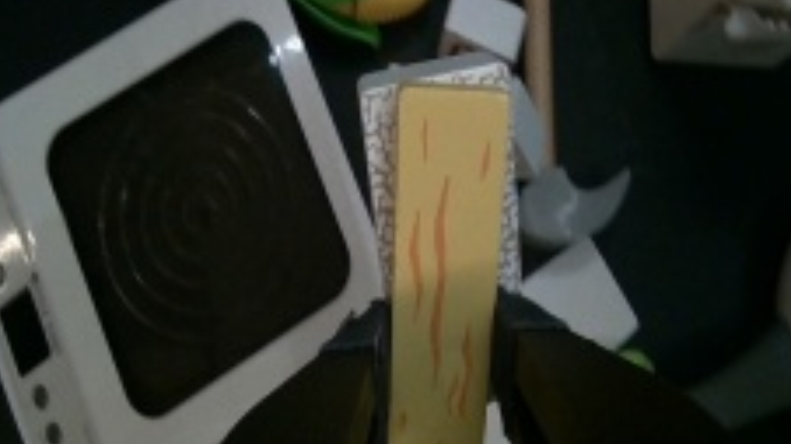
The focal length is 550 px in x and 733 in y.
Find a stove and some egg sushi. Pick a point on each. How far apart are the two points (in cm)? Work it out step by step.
Stove: pixel (166, 222), depth: about 27.0 cm
Egg sushi: pixel (449, 274), depth: about 12.5 cm
Offset across the image: about 13.1 cm
Depth offset = 27.0 - 12.5 = 14.5 cm
Distance = sqrt(offset across the image^2 + depth offset^2) = sqrt(13.1^2 + 14.5^2) = 19.5 cm
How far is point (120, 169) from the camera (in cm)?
27.0
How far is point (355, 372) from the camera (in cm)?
10.1
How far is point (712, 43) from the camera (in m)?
0.295
